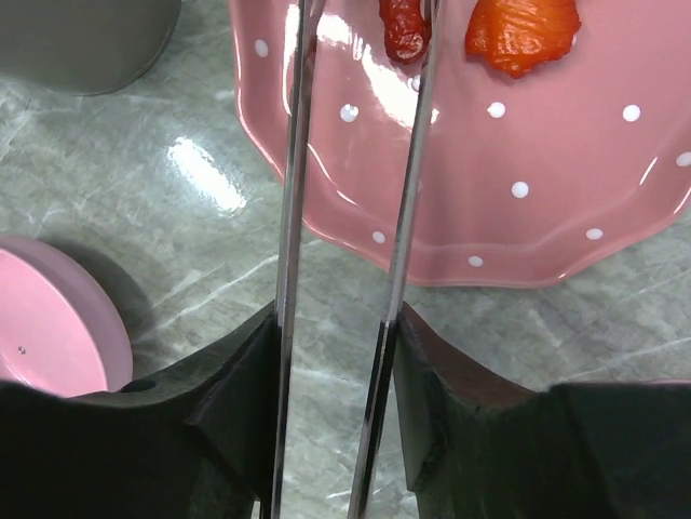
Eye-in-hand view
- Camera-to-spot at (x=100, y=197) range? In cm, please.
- ~21.3 centimetres
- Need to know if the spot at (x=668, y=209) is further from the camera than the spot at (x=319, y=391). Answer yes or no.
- No
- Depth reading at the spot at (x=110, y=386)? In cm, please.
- ~19.1 centimetres
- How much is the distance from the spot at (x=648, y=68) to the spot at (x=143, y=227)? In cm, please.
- ~23.2 centimetres
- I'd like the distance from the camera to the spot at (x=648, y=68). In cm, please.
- ~16.1 centimetres
